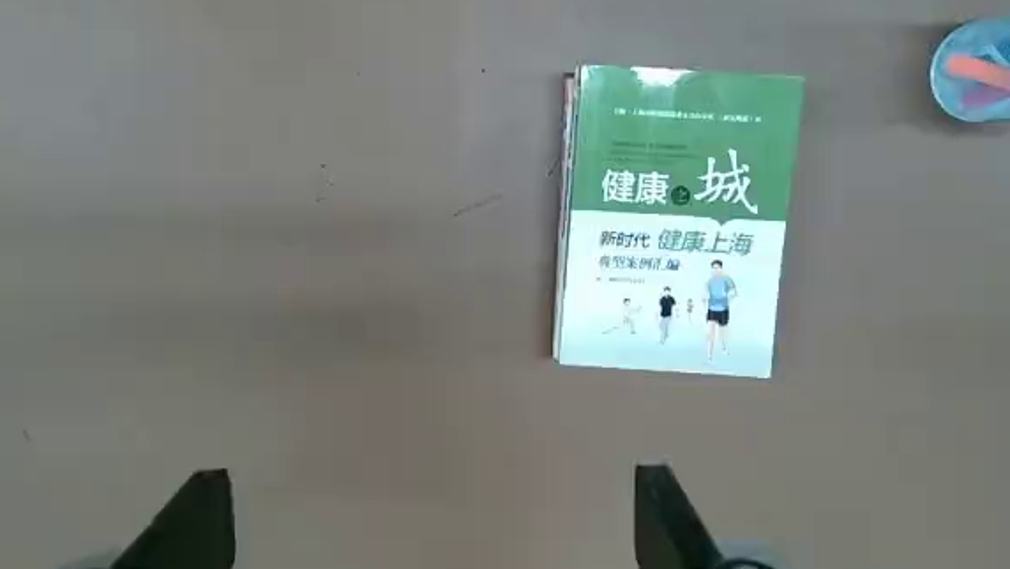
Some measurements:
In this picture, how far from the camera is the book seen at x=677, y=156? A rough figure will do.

21 inches

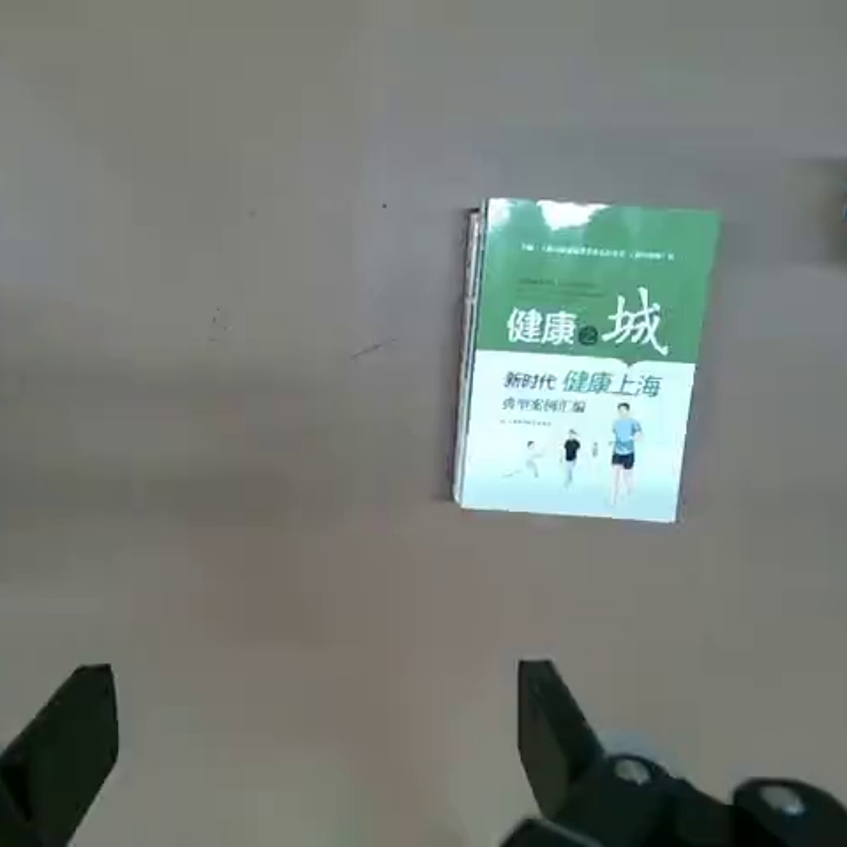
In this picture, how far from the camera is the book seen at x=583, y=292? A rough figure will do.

20 inches

